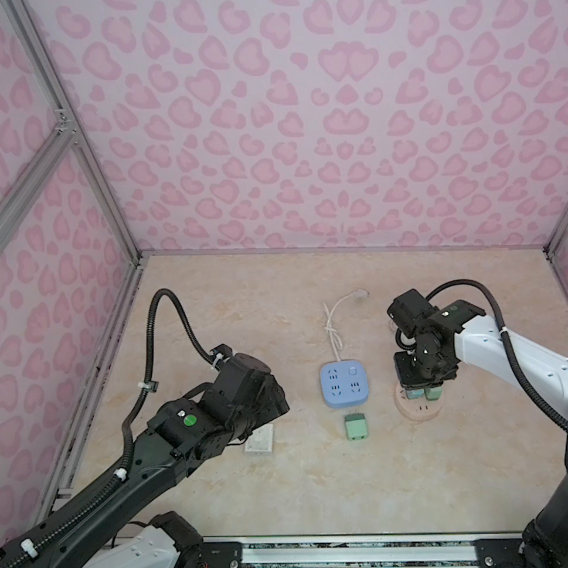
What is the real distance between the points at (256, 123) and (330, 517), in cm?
82.5
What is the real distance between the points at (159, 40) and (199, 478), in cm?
85.3
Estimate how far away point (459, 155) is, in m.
1.05
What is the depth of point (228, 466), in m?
0.86
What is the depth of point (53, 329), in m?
0.93
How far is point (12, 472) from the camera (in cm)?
80.4
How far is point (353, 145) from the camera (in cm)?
103.1
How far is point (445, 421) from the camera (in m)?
0.92
